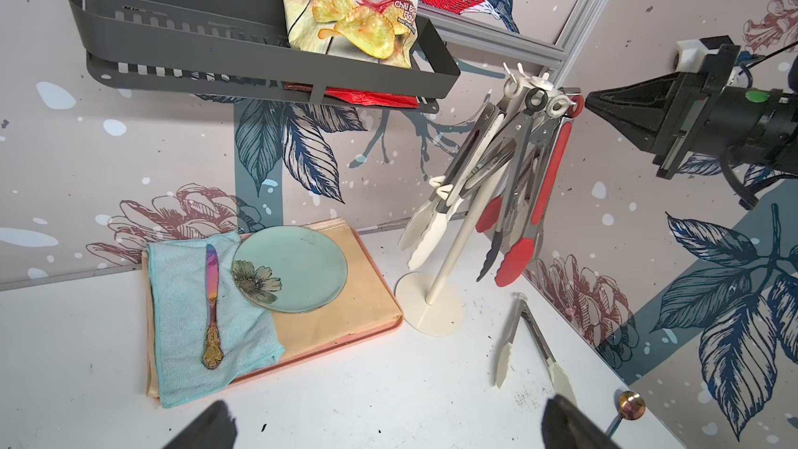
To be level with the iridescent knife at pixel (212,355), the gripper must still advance 0.254m.
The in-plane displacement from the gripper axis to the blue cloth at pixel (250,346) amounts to 0.180m left and 0.239m down.
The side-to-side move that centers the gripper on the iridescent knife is 0.231m left.
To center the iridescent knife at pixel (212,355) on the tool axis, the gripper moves 0.231m left and 0.248m down.
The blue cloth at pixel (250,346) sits 0.397m from the gripper's fingertips.
